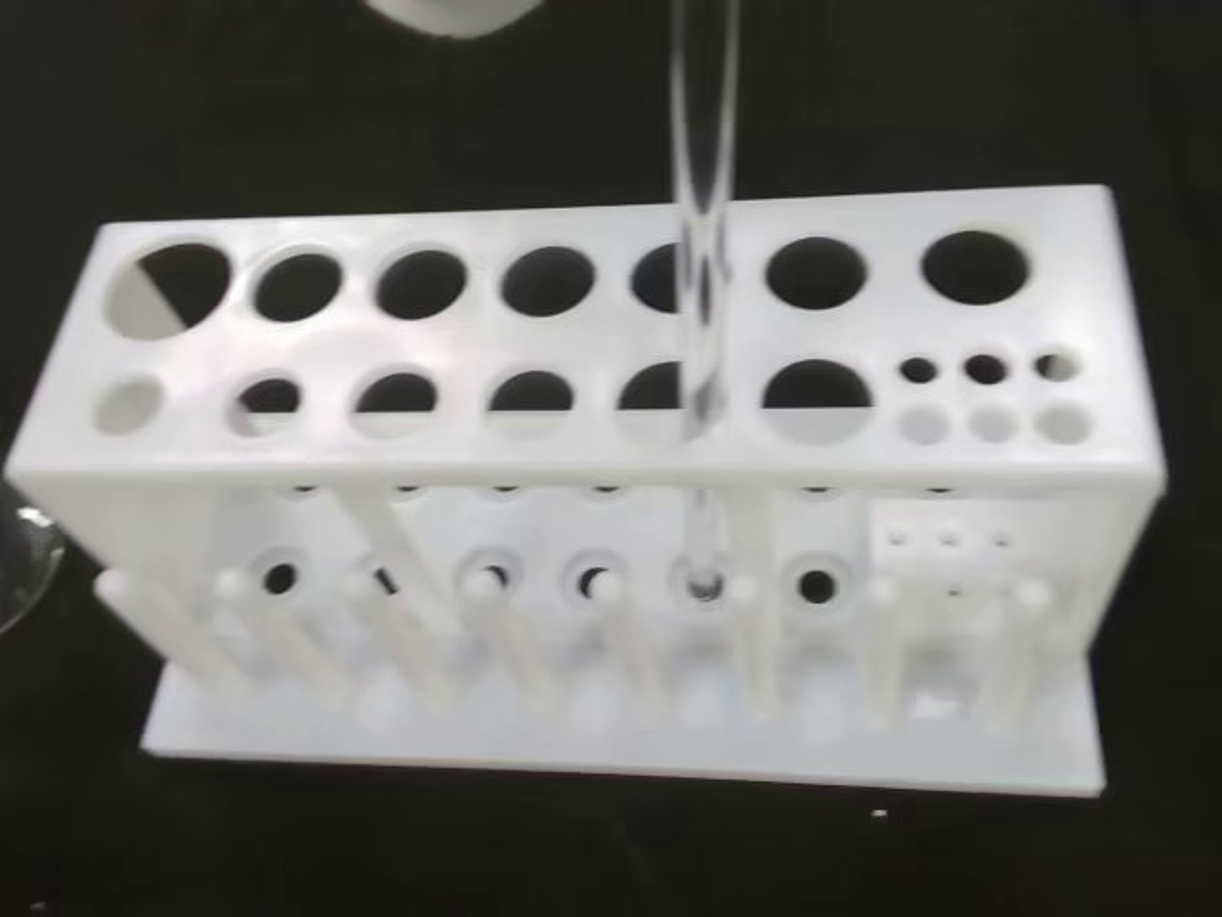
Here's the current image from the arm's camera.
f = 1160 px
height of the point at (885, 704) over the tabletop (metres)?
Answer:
It's 0.018 m up.
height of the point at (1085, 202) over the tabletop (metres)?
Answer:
Its height is 0.089 m.
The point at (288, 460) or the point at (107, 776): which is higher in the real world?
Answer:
The point at (288, 460) is higher.
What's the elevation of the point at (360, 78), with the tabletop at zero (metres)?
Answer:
It's 0.000 m up.
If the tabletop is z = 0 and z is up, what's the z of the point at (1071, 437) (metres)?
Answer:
It's 0.088 m up.
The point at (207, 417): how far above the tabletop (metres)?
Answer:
It's 0.087 m up.
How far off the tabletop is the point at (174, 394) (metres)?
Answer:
Its height is 0.087 m.
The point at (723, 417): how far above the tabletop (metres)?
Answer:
It's 0.088 m up.
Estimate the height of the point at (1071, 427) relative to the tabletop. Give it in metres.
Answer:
It's 0.088 m up.
